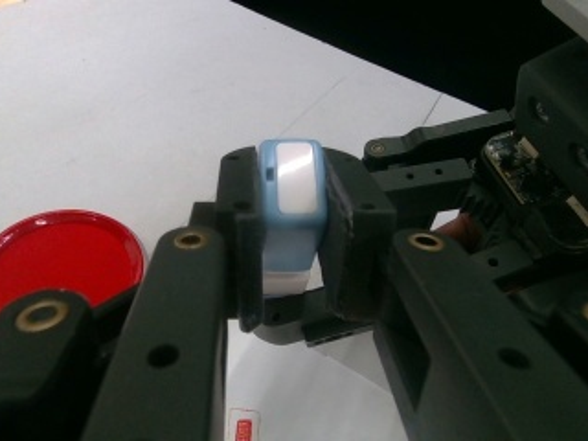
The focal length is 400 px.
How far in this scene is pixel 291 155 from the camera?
10.4 centimetres

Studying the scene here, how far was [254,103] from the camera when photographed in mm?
341

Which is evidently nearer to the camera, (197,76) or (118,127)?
(118,127)

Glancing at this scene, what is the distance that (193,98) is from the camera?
0.325m

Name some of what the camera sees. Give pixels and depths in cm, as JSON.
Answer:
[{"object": "small blue-and-white block", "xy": [291, 212], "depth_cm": 9.7}]

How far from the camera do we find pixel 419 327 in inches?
2.66

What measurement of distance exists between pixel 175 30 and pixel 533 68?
1.181 feet

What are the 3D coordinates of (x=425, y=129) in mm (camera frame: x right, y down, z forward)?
(51, -36, 162)

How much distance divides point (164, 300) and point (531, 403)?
0.163ft

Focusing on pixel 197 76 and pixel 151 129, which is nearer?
pixel 151 129

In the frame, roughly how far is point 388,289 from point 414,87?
402mm

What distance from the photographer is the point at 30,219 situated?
189 millimetres

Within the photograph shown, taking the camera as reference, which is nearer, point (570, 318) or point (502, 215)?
point (570, 318)

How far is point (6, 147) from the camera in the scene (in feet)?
0.779

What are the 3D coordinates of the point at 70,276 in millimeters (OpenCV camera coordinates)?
(-106, 27, 180)

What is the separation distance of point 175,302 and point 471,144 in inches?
5.34

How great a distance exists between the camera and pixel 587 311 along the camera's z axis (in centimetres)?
6.5

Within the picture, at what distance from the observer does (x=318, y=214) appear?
0.320ft
